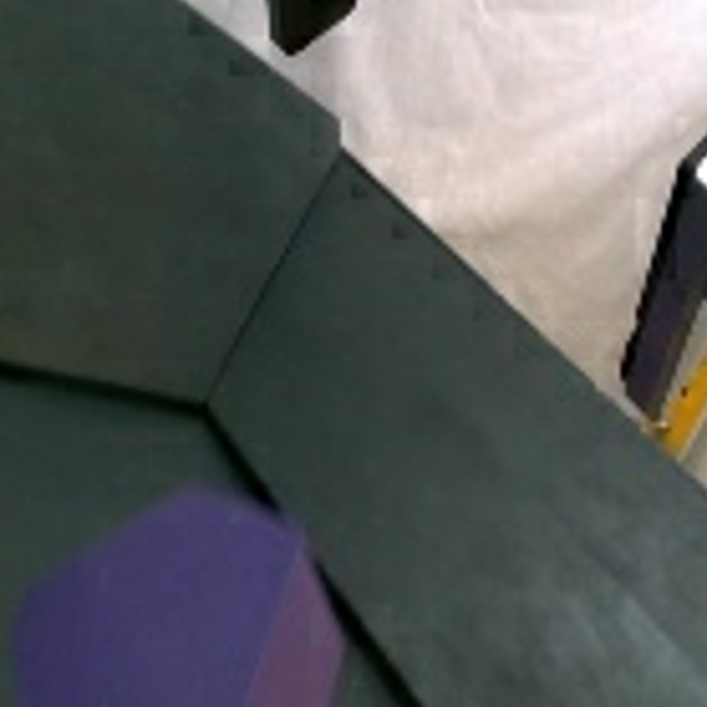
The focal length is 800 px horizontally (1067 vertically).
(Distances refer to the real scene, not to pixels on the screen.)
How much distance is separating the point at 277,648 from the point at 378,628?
11.48 inches

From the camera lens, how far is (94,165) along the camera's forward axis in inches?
18.47

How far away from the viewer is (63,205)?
45.0 centimetres

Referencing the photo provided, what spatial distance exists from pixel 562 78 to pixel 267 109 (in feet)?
0.809

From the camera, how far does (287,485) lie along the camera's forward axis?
48.3 centimetres

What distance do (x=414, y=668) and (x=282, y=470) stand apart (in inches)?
4.97

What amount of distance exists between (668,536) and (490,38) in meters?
0.387

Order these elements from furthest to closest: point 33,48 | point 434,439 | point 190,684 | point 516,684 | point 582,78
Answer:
1. point 582,78
2. point 434,439
3. point 33,48
4. point 516,684
5. point 190,684

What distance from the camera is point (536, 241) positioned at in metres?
0.630

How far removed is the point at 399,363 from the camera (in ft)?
1.733

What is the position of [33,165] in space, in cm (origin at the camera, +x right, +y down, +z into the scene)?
(-17.1, -7.6, 43.8)

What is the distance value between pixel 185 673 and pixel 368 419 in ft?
1.195

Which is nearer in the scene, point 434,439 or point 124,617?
point 124,617

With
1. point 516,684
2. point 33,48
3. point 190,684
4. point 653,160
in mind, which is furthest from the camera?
point 653,160

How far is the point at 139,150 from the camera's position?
49.6cm

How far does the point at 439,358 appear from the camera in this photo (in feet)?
1.731

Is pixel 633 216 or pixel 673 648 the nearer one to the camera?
pixel 673 648

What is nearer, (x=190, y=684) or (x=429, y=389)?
(x=190, y=684)

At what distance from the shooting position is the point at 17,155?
0.432 meters

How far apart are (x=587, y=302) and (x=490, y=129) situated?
14.9cm

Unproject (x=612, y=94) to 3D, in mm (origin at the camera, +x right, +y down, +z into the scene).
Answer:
(208, -156, 620)

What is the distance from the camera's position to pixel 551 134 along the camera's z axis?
641mm

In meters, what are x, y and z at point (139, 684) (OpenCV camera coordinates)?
(-0.037, 0.043, 0.143)
